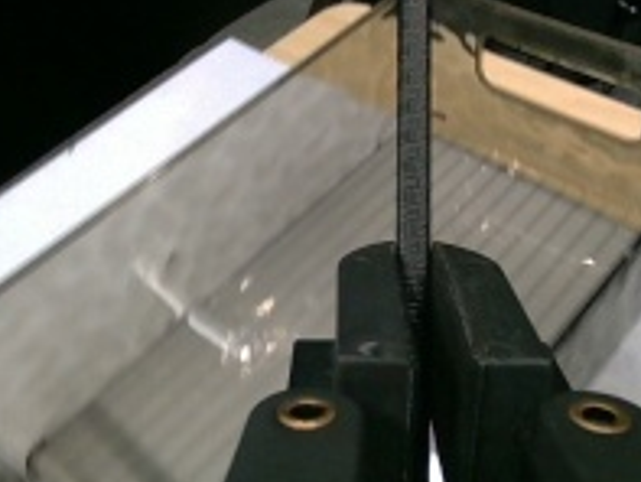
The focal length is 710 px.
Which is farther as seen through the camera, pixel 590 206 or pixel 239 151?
pixel 590 206

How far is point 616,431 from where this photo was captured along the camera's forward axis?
0.213 feet

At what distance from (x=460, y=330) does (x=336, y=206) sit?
262 mm

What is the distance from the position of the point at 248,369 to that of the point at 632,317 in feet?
0.49

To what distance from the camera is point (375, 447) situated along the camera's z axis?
0.07 meters

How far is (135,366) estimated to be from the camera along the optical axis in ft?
0.97

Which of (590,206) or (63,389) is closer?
(63,389)

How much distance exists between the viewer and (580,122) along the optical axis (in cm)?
30.6

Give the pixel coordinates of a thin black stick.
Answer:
[418, 53]

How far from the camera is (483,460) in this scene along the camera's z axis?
0.07m

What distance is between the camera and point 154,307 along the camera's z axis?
0.29 metres

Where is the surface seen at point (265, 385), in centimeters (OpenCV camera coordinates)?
(-2.2, 5.7, 28.1)

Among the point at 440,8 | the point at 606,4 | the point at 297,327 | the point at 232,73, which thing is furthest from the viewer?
the point at 606,4

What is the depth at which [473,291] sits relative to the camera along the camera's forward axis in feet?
0.28

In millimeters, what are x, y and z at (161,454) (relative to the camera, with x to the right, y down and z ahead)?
(-60, 81, 269)

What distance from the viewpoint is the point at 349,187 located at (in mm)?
346

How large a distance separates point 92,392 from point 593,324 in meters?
0.19

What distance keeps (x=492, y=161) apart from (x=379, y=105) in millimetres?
62
